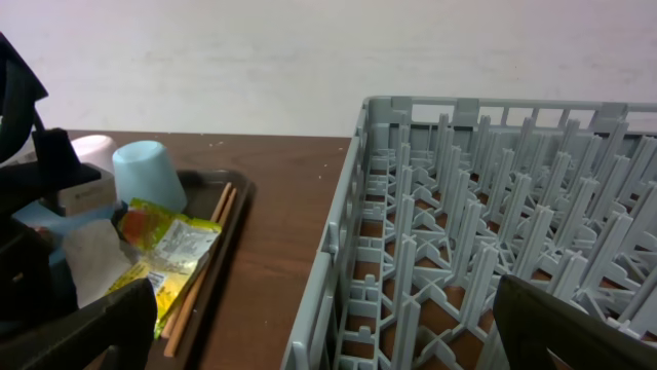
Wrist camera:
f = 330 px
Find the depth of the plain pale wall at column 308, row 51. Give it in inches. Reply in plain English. The plain pale wall at column 308, row 51 has a depth from the camera of 21 in.
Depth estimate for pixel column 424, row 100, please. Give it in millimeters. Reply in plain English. The camera sees pixel column 424, row 100 at a depth of 474 mm.
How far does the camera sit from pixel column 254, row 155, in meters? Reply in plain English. The distance between the lens and pixel column 254, row 155 is 0.56 m.
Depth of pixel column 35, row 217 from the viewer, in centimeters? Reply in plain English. Pixel column 35, row 217 is at a depth of 26 cm.
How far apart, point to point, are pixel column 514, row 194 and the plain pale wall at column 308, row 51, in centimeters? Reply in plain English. The Euclidean distance from pixel column 514, row 194 to the plain pale wall at column 308, row 51 measures 38 cm.
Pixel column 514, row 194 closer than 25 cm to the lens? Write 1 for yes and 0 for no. 0
